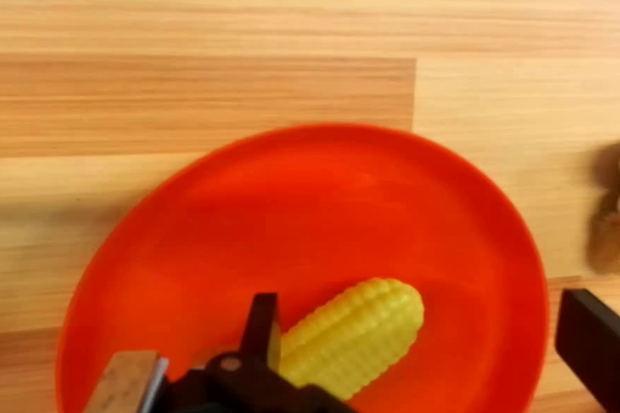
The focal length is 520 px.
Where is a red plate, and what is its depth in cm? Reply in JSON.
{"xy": [306, 211], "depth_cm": 19.6}
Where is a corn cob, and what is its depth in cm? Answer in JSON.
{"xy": [352, 338], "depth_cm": 19.8}
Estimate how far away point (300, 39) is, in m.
0.181
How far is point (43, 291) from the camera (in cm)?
18.9
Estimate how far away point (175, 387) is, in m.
0.114
